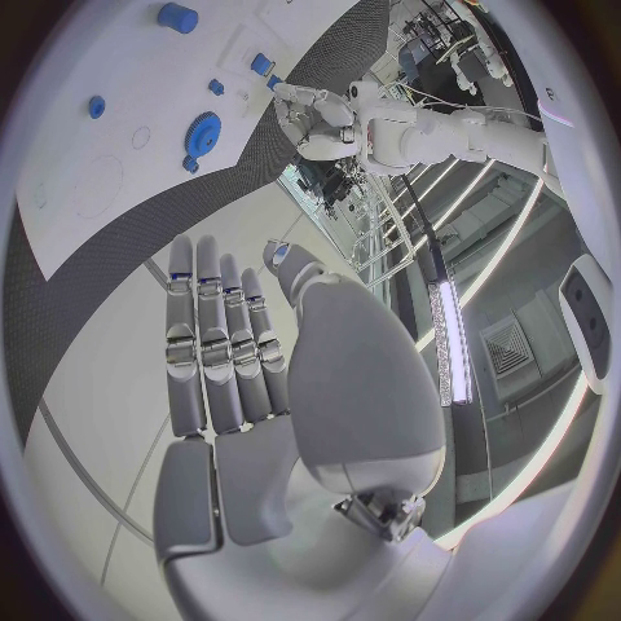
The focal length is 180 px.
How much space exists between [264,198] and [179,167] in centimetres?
123.5

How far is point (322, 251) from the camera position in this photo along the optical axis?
4.646 feet

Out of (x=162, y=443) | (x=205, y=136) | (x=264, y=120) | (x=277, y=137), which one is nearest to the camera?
(x=205, y=136)

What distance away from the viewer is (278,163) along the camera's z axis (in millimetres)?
597

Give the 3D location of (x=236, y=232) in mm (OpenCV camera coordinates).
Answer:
(-519, -480, 1229)

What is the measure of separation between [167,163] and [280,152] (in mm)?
451

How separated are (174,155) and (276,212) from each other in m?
1.27

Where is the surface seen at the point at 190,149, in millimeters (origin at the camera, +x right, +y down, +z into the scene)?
(-163, -187, 180)

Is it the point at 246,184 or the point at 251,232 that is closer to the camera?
the point at 246,184

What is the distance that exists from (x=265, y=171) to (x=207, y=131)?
17.00 inches

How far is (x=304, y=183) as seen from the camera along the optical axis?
73.65 inches

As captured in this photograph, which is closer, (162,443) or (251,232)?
(162,443)

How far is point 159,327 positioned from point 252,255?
2.652 ft

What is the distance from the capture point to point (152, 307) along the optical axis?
92.0 centimetres

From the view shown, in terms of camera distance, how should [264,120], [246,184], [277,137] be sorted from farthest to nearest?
[246,184] → [277,137] → [264,120]

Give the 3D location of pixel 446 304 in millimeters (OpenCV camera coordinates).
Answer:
(525, -18, 520)

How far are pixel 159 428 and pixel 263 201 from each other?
60.32 inches

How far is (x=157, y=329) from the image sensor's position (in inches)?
36.70

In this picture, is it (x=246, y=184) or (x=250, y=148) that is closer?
(x=250, y=148)

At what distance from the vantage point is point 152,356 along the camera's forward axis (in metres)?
0.88

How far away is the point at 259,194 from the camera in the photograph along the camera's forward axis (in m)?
1.27

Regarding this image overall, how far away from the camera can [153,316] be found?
92.1 centimetres

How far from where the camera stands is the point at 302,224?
4.614 feet
